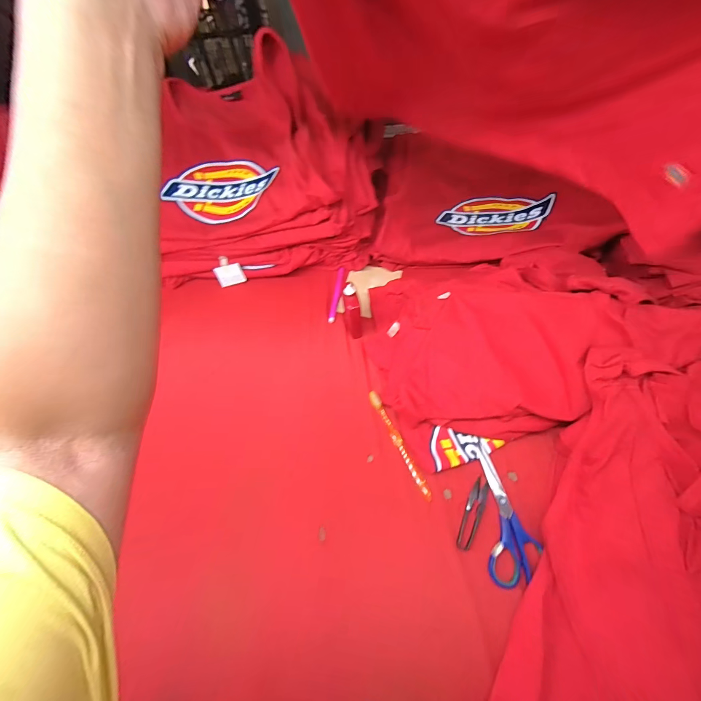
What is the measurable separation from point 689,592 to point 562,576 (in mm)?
111

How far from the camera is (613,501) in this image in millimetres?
371

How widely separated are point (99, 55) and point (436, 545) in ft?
1.76

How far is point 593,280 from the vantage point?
1.469 ft

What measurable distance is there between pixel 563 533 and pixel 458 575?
144 mm

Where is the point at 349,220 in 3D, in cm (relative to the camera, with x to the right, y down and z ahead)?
(-0.3, -23.0, 53.8)

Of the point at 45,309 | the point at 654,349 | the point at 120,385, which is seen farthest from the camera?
the point at 654,349

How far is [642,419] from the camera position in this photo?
1.247 ft

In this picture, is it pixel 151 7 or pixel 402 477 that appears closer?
pixel 151 7

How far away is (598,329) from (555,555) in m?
0.29

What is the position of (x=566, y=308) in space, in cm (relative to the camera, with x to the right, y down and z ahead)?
(30.3, -5.9, 42.7)

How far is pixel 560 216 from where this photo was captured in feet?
1.93

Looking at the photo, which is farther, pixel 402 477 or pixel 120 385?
pixel 402 477

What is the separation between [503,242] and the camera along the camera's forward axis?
59.6 centimetres

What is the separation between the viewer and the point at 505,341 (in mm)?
434

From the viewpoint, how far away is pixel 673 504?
1.126 ft

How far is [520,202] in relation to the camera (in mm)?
661

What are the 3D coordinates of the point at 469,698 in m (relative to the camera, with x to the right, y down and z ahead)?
(0.129, 0.380, 0.332)

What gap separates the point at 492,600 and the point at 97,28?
0.59m

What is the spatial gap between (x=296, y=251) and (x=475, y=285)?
34.0cm

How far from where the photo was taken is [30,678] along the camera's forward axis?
0.370 feet

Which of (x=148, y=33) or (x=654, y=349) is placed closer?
(x=148, y=33)

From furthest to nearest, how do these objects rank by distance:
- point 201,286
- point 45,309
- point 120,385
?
point 201,286
point 120,385
point 45,309
